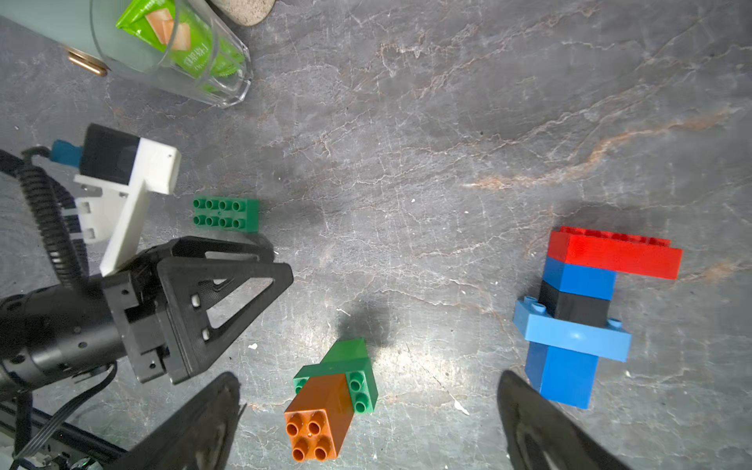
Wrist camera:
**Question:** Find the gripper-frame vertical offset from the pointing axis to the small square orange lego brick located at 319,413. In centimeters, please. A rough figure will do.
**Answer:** down: 9 centimeters

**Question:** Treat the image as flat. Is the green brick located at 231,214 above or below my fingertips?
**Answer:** above

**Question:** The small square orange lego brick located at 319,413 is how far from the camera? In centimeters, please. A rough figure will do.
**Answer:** 17 centimeters

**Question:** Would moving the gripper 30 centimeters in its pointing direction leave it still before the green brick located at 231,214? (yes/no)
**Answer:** no

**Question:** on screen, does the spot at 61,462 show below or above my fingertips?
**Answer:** below

